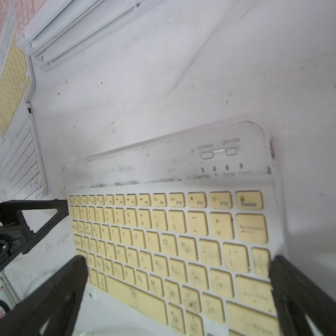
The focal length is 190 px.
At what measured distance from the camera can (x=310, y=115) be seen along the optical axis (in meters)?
0.083

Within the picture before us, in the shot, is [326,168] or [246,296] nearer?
[326,168]

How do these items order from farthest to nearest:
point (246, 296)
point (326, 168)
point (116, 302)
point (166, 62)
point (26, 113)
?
point (26, 113)
point (116, 302)
point (166, 62)
point (246, 296)
point (326, 168)

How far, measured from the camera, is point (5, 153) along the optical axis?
0.442m

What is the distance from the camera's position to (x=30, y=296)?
7.3 centimetres

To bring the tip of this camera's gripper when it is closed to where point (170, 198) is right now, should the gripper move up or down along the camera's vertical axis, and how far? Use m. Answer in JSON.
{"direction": "up", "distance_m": 0.027}

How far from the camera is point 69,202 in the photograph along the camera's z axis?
0.250 metres

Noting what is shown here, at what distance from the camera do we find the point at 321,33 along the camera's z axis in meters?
0.077

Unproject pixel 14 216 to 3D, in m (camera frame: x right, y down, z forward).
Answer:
(-0.182, 0.054, 0.235)

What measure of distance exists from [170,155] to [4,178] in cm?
51.6

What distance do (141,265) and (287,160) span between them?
0.441 feet

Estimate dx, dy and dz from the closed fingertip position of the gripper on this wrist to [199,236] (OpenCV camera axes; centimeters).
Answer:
(1.6, -0.6, 2.7)

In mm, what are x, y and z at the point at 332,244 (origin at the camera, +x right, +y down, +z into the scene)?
(76, 33, 83)

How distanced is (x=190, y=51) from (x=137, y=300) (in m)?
0.191

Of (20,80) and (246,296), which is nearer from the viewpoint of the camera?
(246,296)

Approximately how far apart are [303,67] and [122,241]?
17.6 cm

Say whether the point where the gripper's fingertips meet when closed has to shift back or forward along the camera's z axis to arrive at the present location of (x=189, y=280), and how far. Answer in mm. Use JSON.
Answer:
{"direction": "forward", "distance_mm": 34}

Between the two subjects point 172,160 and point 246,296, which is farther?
point 172,160

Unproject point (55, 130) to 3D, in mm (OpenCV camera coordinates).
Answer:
(-153, -49, 264)

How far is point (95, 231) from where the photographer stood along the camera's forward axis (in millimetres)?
208

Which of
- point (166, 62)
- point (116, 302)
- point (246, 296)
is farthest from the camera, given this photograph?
point (116, 302)

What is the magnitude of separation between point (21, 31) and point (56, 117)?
0.319 feet

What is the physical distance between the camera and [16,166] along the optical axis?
395 mm

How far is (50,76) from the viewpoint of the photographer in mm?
259

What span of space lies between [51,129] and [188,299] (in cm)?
26.4

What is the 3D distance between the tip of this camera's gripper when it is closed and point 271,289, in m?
0.050

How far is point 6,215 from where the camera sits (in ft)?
0.767
